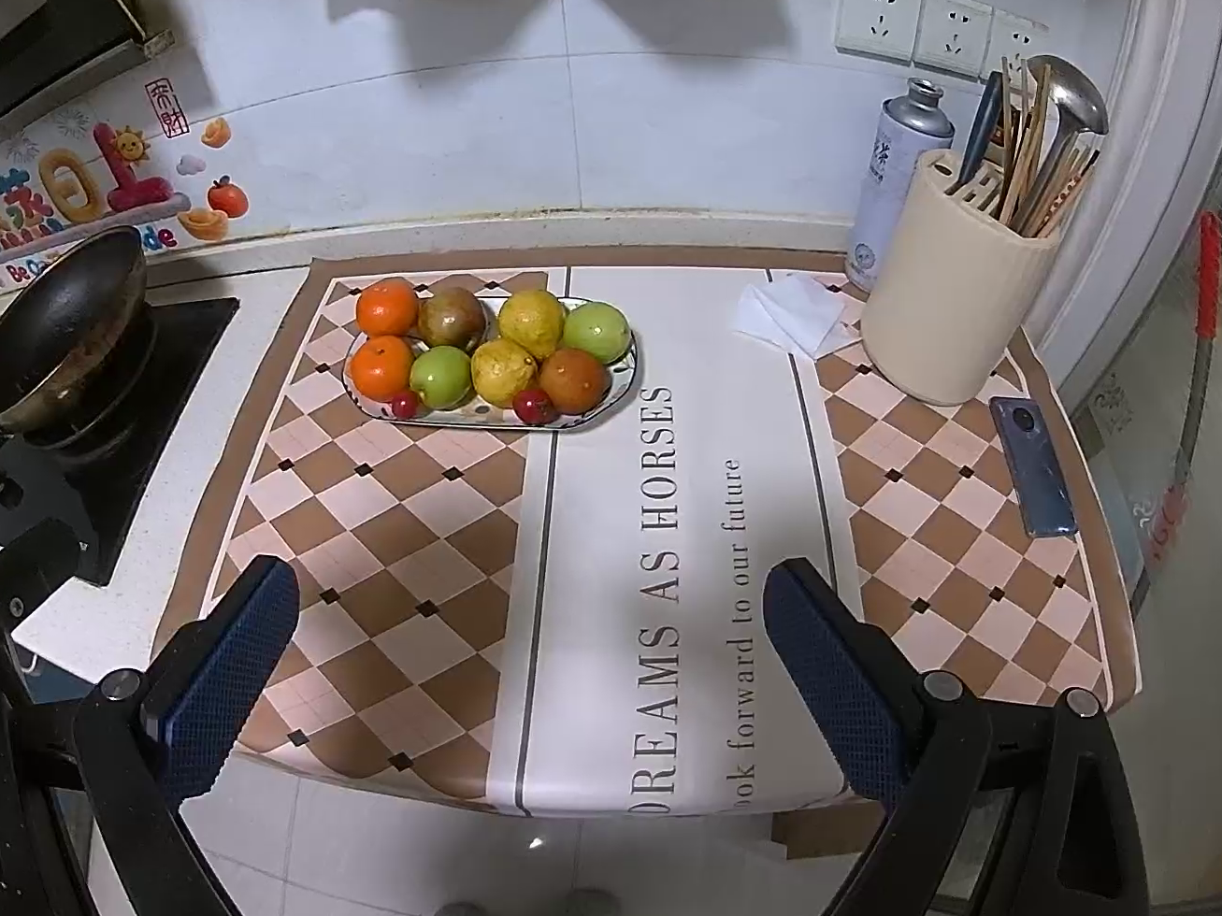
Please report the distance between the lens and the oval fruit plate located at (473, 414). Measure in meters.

0.515 m.

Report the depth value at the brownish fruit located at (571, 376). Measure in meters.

0.471 m.

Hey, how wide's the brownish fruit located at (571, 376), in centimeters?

5.6 cm.

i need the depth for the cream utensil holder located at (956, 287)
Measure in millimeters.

380 mm.

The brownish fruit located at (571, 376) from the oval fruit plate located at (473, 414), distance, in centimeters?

10.1 cm.

